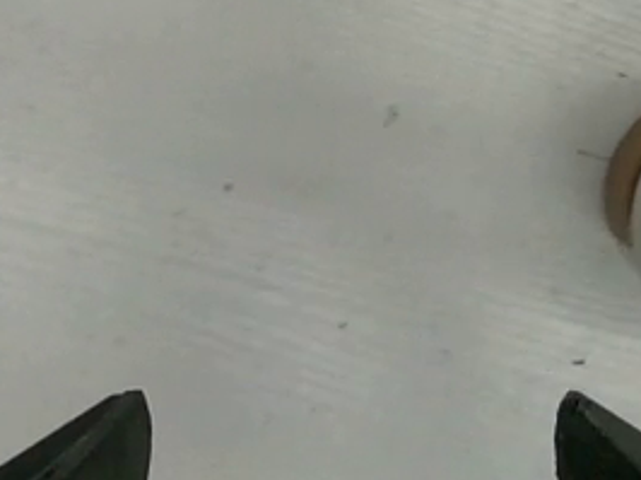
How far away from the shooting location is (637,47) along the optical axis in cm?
28.2

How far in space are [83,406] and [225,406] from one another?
0.047 m

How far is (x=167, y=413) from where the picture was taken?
31.4 centimetres

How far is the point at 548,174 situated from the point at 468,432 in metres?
0.088

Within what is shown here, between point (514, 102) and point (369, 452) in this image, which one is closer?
point (514, 102)

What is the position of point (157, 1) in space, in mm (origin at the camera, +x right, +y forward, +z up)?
(-49, 289, 72)

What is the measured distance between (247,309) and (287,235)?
28 millimetres

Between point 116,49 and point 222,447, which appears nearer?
point 116,49

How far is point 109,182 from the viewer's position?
0.300m

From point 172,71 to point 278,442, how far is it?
0.407 ft

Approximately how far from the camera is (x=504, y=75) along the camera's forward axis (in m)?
0.286

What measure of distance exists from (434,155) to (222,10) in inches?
3.05

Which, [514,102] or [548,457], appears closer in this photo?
[514,102]

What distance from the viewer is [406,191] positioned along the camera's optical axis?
295 millimetres

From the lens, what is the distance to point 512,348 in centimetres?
30.2

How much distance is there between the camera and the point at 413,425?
309mm

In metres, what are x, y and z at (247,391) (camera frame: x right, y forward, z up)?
(-0.024, 0.311, -0.050)

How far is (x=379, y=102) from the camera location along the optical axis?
290 mm

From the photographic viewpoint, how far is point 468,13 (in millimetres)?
283

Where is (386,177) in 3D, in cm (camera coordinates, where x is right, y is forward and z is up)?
(2.1, 29.4, 1.9)

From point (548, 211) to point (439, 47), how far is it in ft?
0.199
